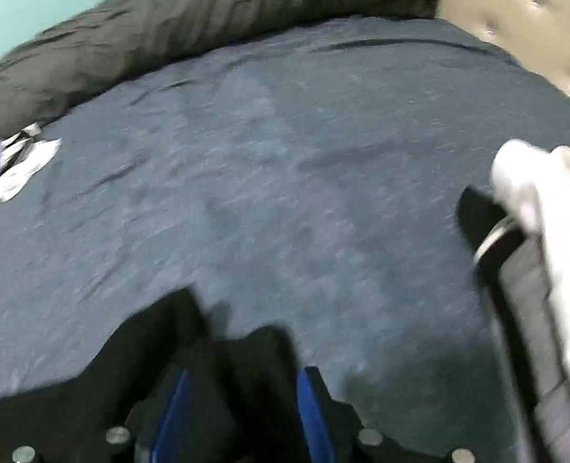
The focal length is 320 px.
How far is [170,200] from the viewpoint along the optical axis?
0.29m

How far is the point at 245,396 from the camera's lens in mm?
153

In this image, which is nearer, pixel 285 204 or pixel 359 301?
pixel 359 301

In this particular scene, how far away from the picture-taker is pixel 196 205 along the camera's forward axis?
277 millimetres

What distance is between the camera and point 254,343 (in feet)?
0.57

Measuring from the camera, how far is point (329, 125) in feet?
1.05

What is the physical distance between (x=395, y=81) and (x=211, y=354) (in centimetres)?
38.0

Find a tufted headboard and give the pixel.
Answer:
(532, 2)

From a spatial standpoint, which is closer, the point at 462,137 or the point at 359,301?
the point at 359,301

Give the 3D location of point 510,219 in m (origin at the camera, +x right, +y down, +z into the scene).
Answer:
(0.135, -0.015, 0.160)

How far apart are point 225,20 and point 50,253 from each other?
47.9cm

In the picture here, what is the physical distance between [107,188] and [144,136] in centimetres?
9.3

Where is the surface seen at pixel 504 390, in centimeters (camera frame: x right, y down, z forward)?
(13.8, 8.5, 14.6)

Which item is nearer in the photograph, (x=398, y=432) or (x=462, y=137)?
(x=398, y=432)

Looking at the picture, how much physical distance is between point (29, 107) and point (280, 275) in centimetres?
62.7

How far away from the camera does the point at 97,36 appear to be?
459 mm

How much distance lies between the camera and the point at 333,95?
36.0 centimetres

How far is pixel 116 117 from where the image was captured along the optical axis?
435 mm
